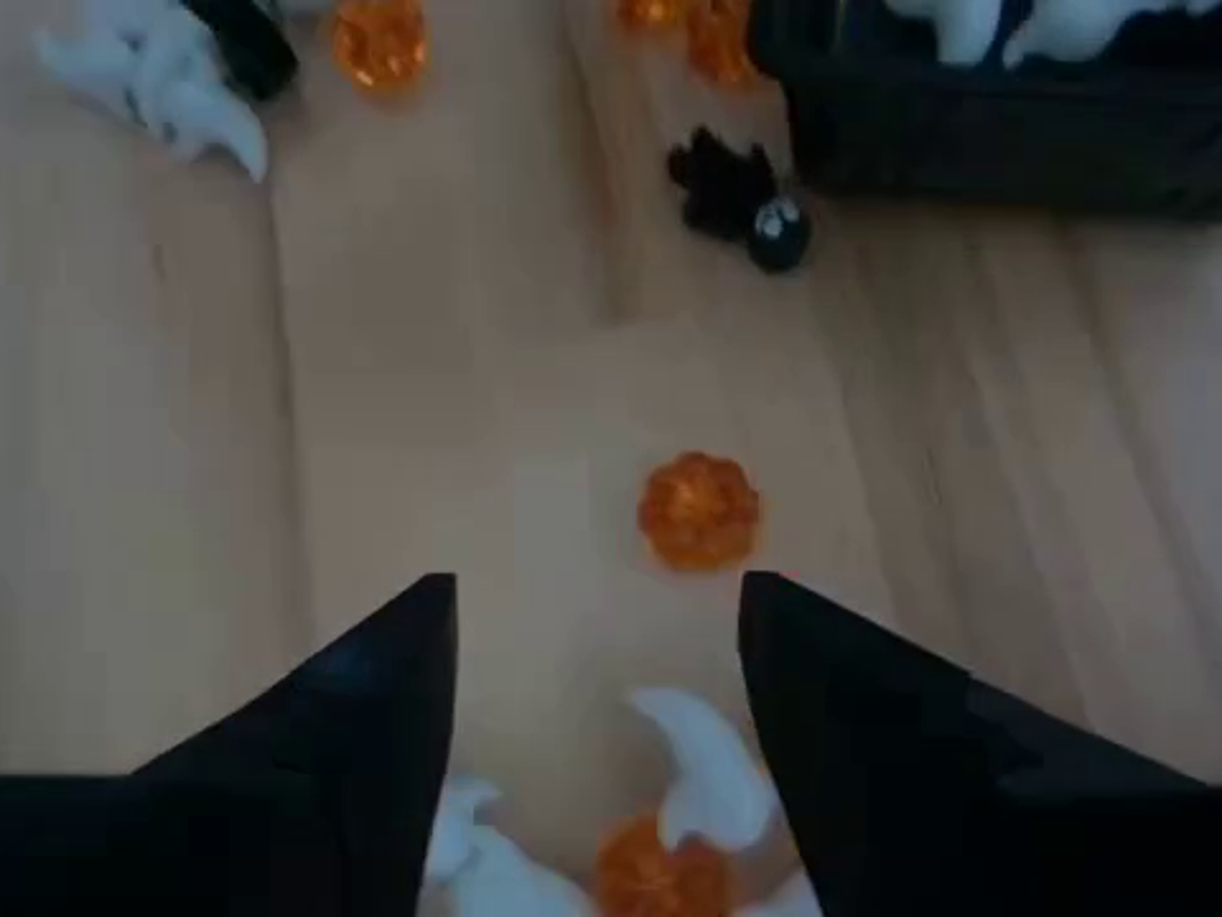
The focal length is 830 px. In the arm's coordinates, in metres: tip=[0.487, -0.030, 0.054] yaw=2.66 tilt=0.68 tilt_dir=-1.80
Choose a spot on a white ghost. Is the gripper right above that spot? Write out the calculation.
White ghost: pixel (703, 762)
Where the gripper would land: (633, 636)
Offset right in the picture ≈ 0.012 m
Offset up in the picture ≈ -0.023 m
Picture right, in the arm's axes = (cos(yaw), sin(yaw)) = (cos(2.66), sin(2.66)) = (-0.886, 0.463)
Picture up, in the arm's axes = (-sin(yaw), cos(yaw)) = (-0.463, -0.886)
Move = offset right × picture right + offset up × picture up = 0.012 × (-0.886, 0.463) + (-0.023) × (-0.463, -0.886) = (0.000, 0.026) m
Target = tip + move = (0.487, -0.030) + (0.000, 0.026) = (0.487, -0.004) m
Distance to move = √(0.000² + 0.026²) = 0.026 m
Lined up (within 0.02 m)? 0.026 ≥ 0.02, so no
